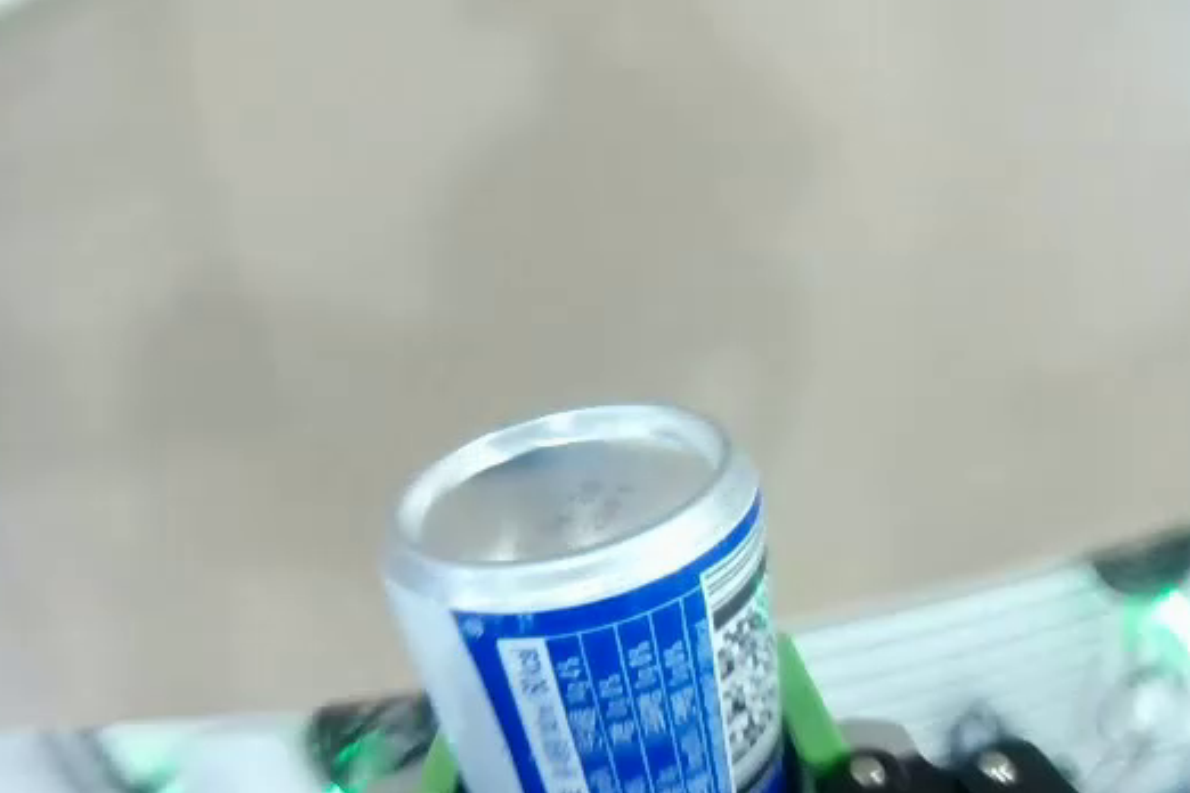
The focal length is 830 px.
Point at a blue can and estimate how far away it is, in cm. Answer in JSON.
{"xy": [605, 664], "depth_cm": 9.3}
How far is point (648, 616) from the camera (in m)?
0.092
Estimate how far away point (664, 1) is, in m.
0.259
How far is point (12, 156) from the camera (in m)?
0.254
